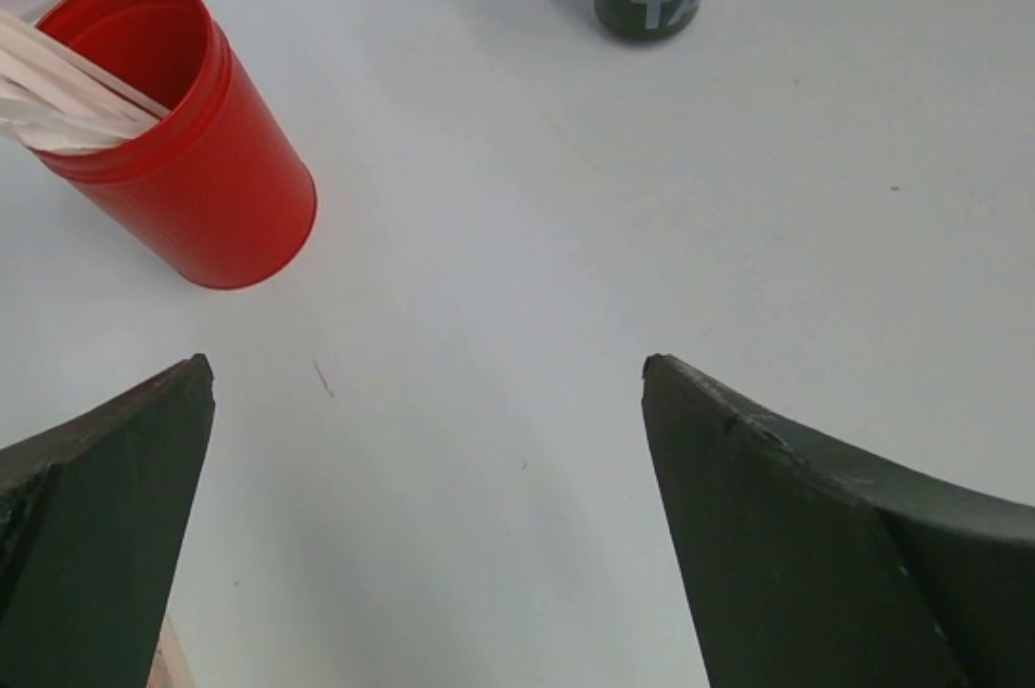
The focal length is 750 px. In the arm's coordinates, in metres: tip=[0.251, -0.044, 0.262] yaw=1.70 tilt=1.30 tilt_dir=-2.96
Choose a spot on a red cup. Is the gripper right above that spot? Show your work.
Red cup: pixel (212, 189)
Where the gripper would land: (523, 519)
Offset right in the image ~ -0.140 m
Offset up in the image ~ 0.150 m
Image right, in the arm's axes = (cos(yaw), sin(yaw)) = (cos(1.70), sin(1.70)) = (-0.129, 0.992)
Image up, in the arm's axes = (-sin(yaw), cos(yaw)) = (-0.992, -0.129)
Move = offset right * image right + offset up * image up = -0.140 * (-0.129, 0.992) + 0.150 * (-0.992, -0.129) = (-0.131, -0.158) m
New position = tip + move = (0.251, -0.044) + (-0.131, -0.158) = (0.120, -0.202) m
Distance to move = sqrt((-0.131)**2 + (-0.158)**2) = 0.205 m
Lined up (within 0.02 m)? 0.205 >= 0.02, so no
